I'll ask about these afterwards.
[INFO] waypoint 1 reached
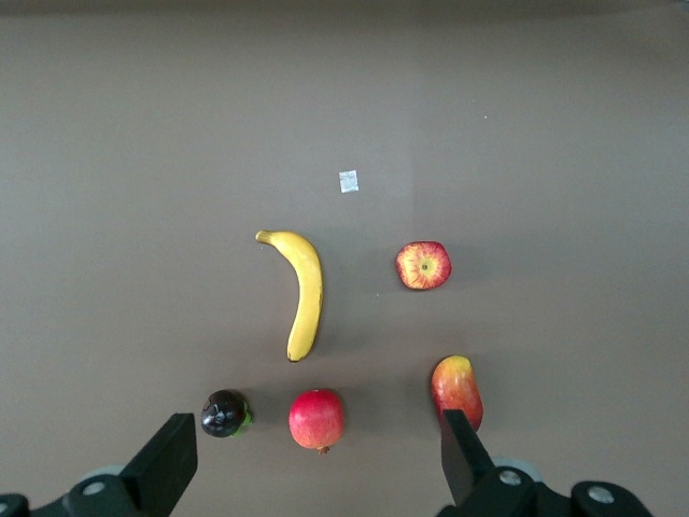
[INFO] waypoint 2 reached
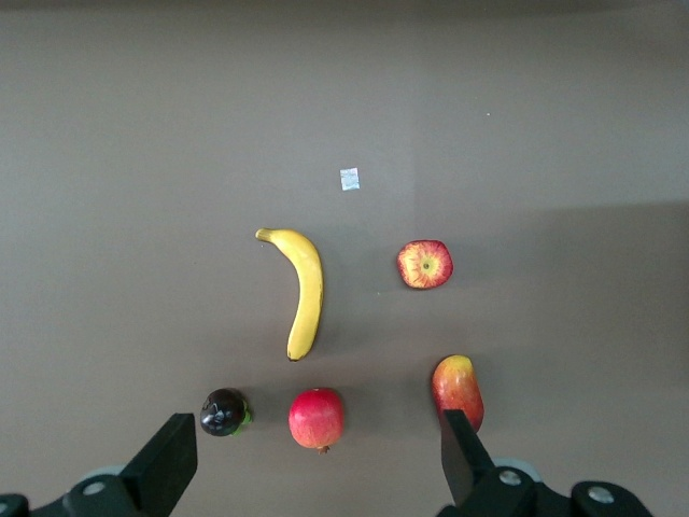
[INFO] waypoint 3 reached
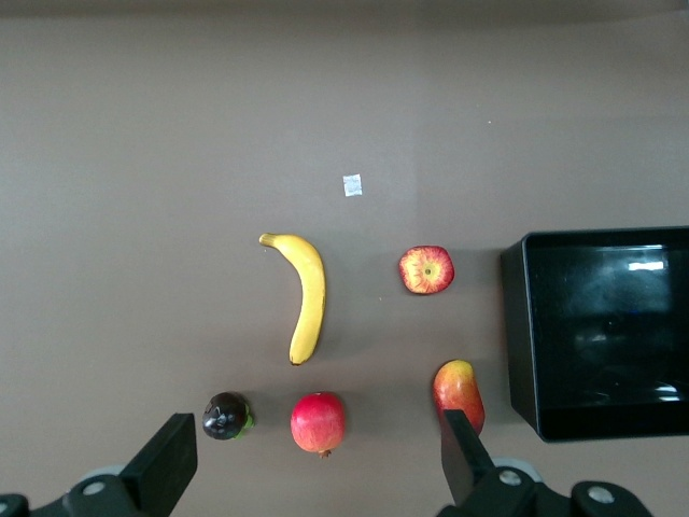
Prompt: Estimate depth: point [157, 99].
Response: 59.5 centimeters

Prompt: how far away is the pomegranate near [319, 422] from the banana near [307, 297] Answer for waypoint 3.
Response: 16.7 centimeters

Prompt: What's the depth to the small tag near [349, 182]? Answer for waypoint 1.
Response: 59.9 centimeters

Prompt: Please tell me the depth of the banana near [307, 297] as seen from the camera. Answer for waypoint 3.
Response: 57.9 centimeters

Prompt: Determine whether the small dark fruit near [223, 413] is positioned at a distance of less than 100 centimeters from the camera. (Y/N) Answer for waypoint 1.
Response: Y

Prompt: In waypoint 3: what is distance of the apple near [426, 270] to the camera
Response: 55.0 centimeters

